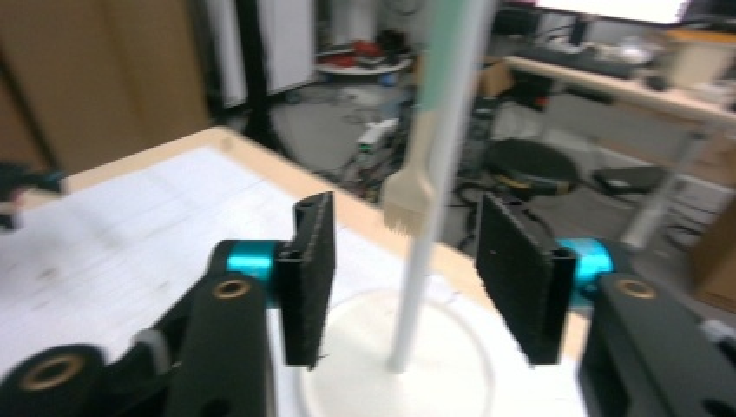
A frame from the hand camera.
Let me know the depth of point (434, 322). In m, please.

0.44 m.

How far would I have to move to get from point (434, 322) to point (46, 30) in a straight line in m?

1.93 m.

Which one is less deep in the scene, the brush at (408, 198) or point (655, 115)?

The brush at (408, 198).

